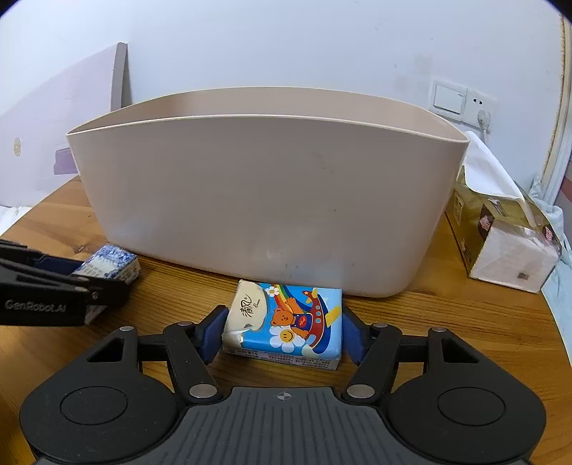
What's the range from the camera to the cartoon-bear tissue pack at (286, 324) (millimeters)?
127 mm
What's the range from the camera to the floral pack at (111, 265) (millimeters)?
169 mm
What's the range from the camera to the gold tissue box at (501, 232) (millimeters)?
164 mm
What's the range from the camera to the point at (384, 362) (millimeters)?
70 mm
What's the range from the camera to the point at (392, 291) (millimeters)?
167 mm
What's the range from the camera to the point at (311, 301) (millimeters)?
139 mm
